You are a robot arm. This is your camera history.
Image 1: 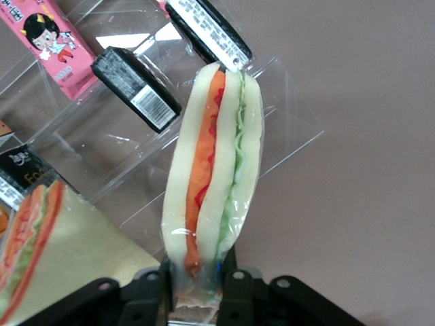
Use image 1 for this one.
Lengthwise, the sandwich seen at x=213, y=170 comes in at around 14.9 cm.
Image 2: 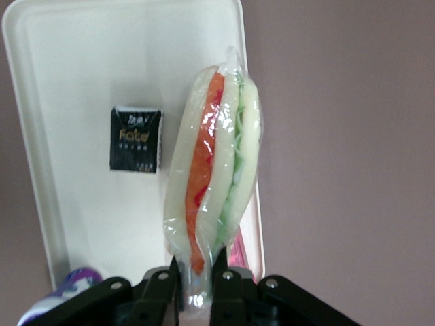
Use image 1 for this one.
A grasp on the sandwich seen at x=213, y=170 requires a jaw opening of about 5.0 cm.
